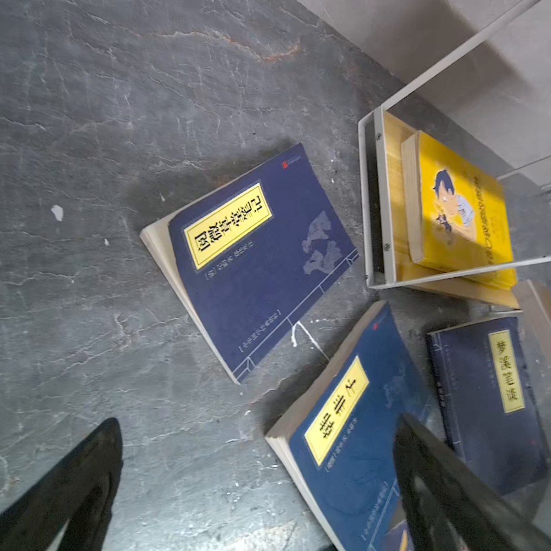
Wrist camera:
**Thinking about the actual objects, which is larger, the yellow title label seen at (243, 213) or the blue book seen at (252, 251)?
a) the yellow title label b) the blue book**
b)

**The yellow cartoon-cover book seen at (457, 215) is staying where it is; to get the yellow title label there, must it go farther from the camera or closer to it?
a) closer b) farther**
b)

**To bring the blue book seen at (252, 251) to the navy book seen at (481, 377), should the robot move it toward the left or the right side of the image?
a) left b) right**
b)

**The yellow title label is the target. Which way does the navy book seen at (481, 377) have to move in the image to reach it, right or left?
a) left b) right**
a)

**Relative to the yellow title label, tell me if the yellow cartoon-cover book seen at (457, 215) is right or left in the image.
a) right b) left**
a)

